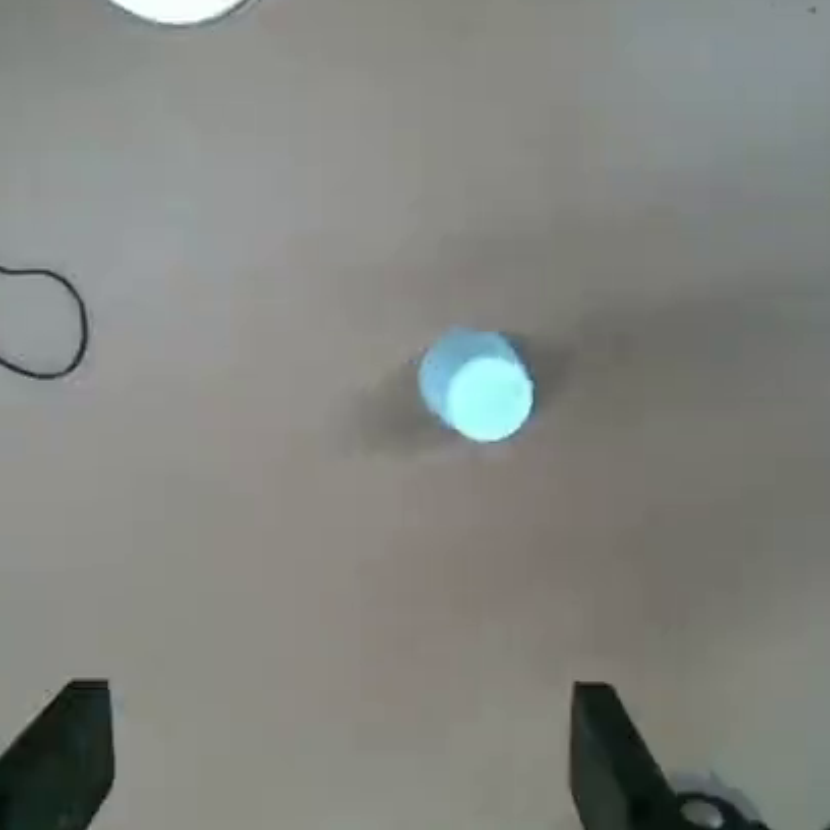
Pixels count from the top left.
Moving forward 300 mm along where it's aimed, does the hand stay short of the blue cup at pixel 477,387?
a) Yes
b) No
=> a
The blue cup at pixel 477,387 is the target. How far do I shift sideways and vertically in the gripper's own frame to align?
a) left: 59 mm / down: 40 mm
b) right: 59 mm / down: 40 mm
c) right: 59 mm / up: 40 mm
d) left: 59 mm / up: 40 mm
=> c
